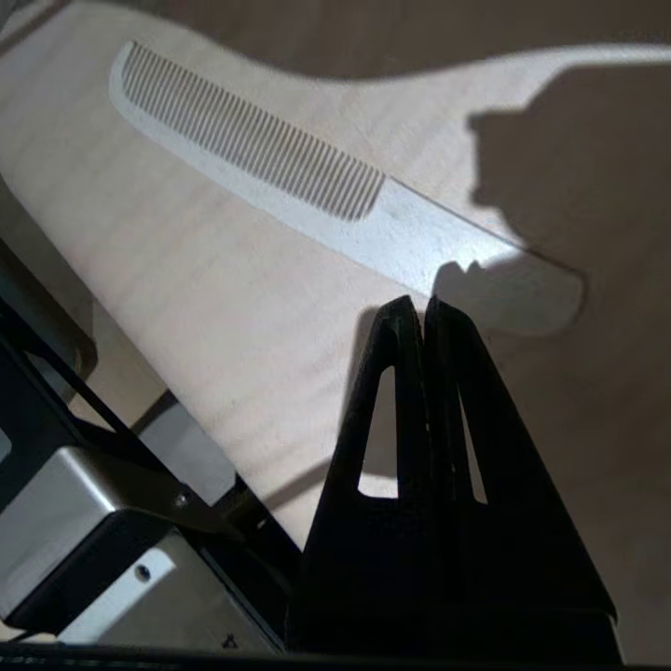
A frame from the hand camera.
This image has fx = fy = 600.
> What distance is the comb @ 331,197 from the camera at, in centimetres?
Looking through the camera, the comb @ 331,197 is about 17.8 centimetres away.
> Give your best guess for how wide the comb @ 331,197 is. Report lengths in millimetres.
Side to side, the width of the comb @ 331,197 is about 27 millimetres.
